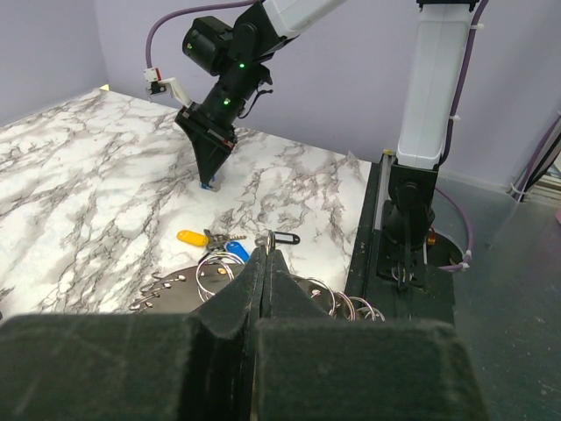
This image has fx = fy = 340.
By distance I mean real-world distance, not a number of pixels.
What's the spatial distance between the spot at column 171, row 199 and the spot at column 290, row 289? Tell me briefly. Roughly 20.0 inches.
From the spot at column 379, row 17, how far is the spot at column 73, row 77? Answer in a sentence. It's about 27.5 inches.
Which of the two, the spot at column 84, row 308 or the spot at column 379, row 17, is further from the camera? Answer in a sentence. My answer is the spot at column 379, row 17.
